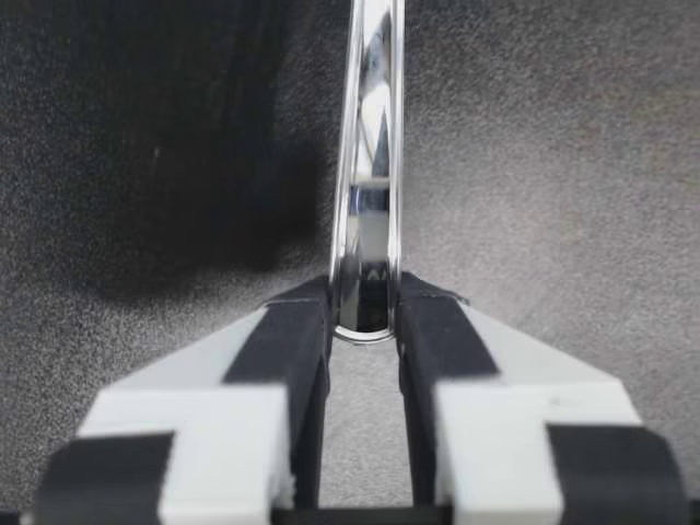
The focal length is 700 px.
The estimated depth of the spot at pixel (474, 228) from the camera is 0.20 m.
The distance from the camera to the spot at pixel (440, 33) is 0.19 m.
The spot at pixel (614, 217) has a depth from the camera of 0.21 m.
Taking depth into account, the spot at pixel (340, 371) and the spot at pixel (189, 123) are 0.08 m apart.
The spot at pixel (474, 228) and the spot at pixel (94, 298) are 0.11 m apart.
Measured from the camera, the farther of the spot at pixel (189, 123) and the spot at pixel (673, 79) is the spot at pixel (673, 79).
